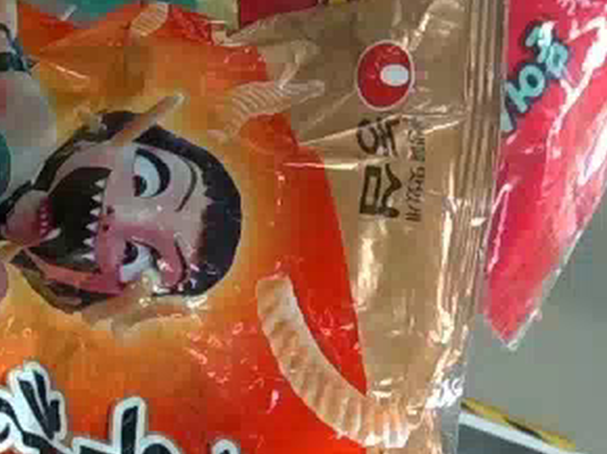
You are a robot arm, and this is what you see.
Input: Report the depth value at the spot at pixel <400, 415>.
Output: approx. 18 cm
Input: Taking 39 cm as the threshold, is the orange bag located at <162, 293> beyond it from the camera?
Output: no
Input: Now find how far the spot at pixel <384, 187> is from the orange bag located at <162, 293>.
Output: approx. 5 cm
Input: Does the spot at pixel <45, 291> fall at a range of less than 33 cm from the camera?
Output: yes
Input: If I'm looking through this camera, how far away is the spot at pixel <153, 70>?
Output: approx. 18 cm
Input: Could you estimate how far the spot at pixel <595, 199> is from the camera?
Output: approx. 25 cm
